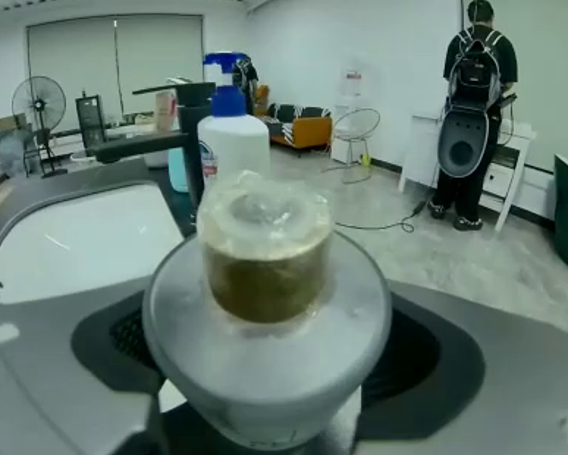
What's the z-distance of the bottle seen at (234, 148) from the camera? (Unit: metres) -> It's about 0.161 metres away.
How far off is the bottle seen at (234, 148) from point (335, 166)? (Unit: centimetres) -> About 272.8 centimetres, straight-line.
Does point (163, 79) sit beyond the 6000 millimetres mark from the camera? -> No.
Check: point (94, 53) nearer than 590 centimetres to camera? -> Yes.
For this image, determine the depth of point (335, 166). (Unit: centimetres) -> Around 270.4 centimetres.
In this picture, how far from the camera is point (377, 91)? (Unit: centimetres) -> The depth is 225.7 centimetres.
